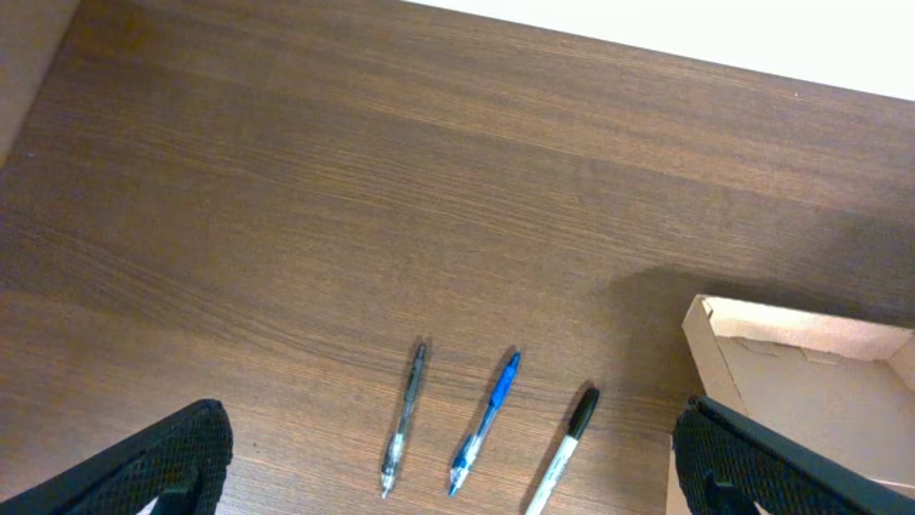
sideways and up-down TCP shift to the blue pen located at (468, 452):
0.9 centimetres right, 28.0 centimetres down
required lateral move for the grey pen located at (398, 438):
Left
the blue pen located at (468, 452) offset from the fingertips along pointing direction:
23.7 centimetres
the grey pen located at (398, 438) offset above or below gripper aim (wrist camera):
27.1 centimetres down
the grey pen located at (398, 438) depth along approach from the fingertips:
24.6 centimetres
